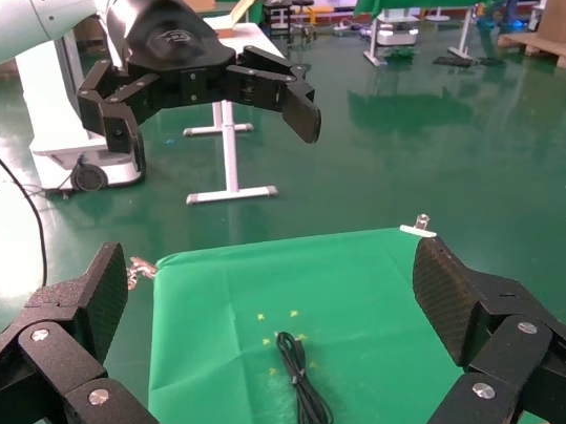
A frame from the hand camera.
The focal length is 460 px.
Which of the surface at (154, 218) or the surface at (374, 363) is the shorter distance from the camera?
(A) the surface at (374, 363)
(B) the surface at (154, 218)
A
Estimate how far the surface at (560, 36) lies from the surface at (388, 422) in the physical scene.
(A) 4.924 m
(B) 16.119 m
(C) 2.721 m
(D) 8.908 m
A
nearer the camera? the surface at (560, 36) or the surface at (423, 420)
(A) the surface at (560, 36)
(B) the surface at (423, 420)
B
